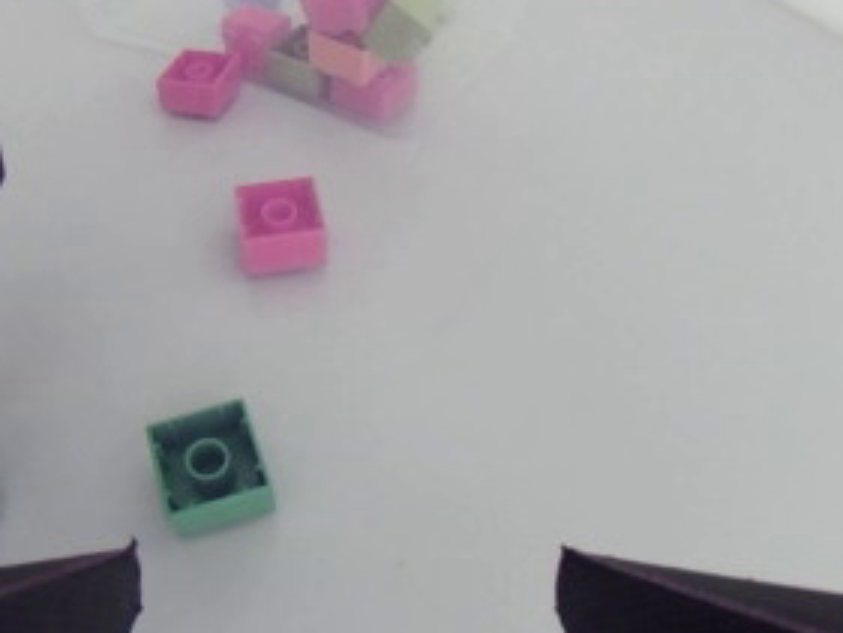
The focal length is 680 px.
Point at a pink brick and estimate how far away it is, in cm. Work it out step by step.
Pixel: (280, 217)
Edges: (240, 231), (321, 222)
Size in the image = √((321 − 240)² + (231 − 222)²) = 81 px
True size ≈ 3.1 cm
Depth = focal length × true size ÷ size in the image = 680 × 3.1 ÷ 81 = 26.0 cm
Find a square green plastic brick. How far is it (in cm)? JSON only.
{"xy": [214, 484], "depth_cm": 19.5}
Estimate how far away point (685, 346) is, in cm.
25.0
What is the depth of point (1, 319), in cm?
24.4
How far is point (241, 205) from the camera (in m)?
0.248
